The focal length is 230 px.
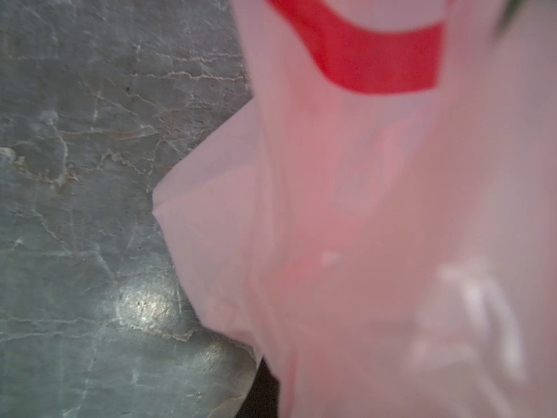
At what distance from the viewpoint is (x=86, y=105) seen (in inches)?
3.80

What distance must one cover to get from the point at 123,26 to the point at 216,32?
37 mm

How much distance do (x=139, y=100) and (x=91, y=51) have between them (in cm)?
2.4

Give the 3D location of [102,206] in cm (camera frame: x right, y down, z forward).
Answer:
(-7.2, -0.1, 10.0)

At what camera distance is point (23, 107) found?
0.304ft

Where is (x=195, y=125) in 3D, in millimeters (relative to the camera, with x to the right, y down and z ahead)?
(-37, -35, 105)

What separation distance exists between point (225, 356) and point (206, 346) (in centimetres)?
1.0

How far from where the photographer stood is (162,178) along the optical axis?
0.10 m

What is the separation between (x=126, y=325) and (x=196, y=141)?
8.0 centimetres

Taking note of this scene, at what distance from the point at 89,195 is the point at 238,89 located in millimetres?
75

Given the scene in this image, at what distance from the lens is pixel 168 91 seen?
10.2 centimetres

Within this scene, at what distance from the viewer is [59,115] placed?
9.5cm

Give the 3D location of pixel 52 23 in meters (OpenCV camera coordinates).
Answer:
(-0.087, -0.067, 0.092)

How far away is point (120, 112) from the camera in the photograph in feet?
0.33

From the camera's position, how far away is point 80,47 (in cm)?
9.5

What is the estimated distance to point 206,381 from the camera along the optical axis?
4.53 inches

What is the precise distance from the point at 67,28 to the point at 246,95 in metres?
0.07

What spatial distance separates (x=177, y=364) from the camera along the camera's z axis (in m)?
0.11
